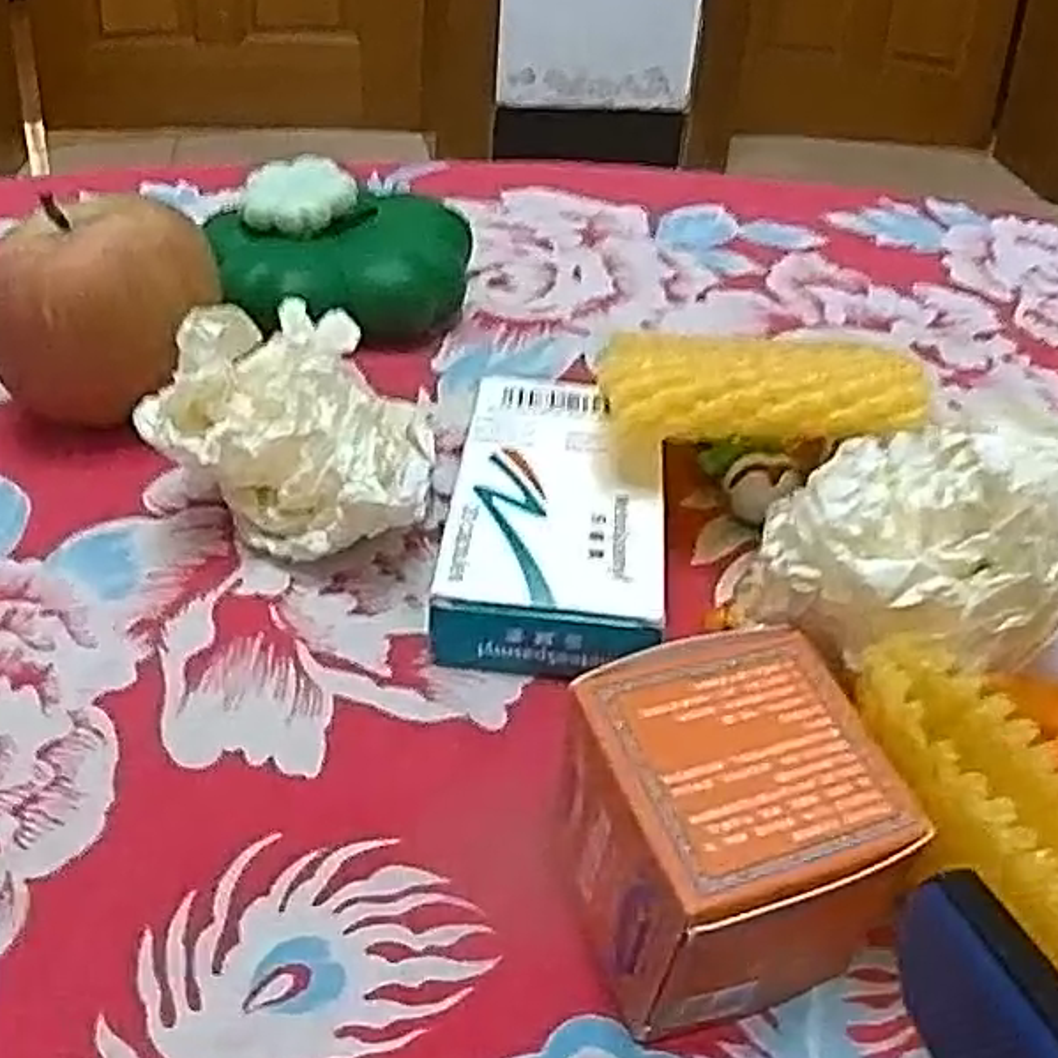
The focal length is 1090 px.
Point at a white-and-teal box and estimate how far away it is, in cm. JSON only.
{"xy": [555, 544], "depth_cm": 23.6}
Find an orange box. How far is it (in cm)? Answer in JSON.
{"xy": [723, 818], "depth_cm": 15.3}
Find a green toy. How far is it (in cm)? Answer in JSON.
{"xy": [343, 253], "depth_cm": 33.2}
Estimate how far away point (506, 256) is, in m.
0.389
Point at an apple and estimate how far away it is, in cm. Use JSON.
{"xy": [87, 306], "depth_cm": 26.3}
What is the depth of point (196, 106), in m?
1.949
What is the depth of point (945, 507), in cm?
17.1
